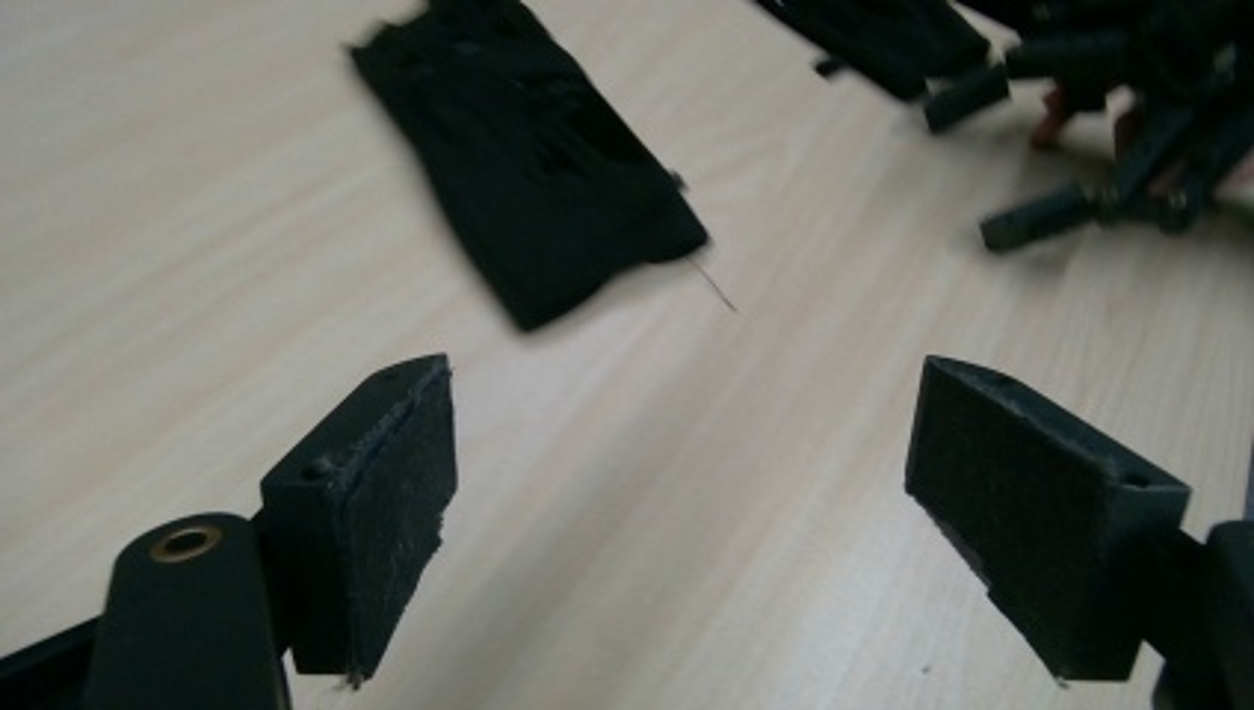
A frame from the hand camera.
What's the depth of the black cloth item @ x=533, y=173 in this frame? 0.261 metres
